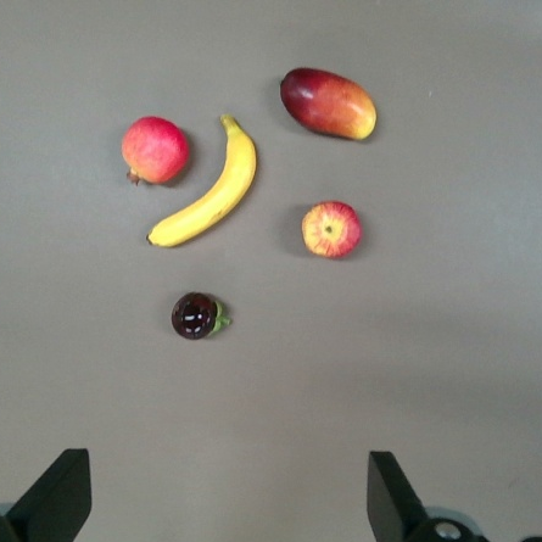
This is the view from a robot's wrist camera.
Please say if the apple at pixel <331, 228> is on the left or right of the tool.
Right
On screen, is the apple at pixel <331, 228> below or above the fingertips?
Above
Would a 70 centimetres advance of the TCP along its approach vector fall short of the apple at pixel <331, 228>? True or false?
False
